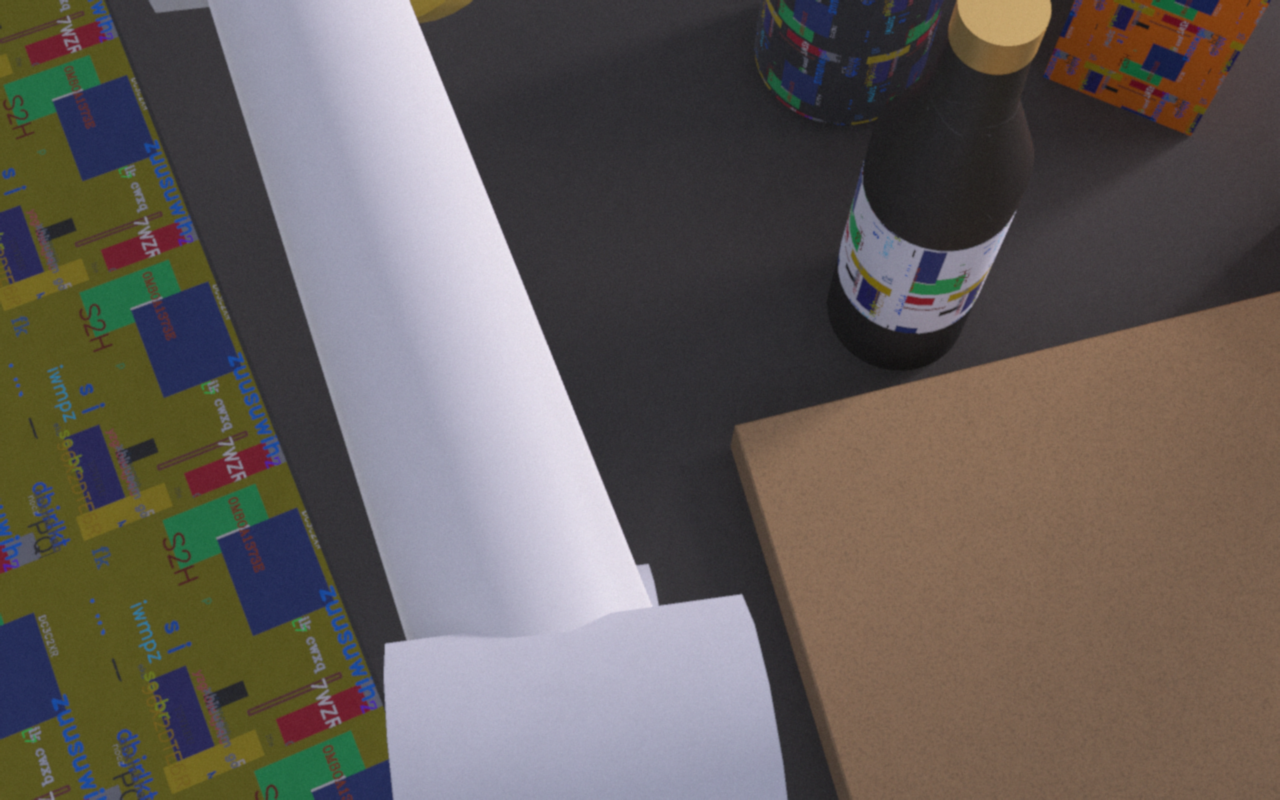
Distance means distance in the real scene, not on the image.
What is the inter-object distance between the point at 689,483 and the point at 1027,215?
0.20 metres

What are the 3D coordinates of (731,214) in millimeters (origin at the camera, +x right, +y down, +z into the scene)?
(40, -82, 828)

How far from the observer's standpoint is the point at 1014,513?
75.1cm

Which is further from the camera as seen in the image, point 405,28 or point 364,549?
point 364,549

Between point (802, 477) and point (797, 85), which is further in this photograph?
point (797, 85)

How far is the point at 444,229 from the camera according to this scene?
1.345 feet

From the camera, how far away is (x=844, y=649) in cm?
72.9

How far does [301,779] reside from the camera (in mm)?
1450

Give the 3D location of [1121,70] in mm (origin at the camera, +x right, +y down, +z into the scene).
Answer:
(213, -146, 828)

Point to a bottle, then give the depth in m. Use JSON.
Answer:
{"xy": [938, 190], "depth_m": 0.664}

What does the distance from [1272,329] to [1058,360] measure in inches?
3.64

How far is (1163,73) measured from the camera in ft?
2.68

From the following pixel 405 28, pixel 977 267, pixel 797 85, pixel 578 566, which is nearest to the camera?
pixel 578 566

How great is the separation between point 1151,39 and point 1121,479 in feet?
0.63

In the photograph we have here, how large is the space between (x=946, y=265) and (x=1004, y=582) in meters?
0.13

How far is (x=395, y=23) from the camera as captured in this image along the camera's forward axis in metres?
0.45

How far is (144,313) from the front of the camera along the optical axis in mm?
1592

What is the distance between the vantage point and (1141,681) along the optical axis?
0.73 metres
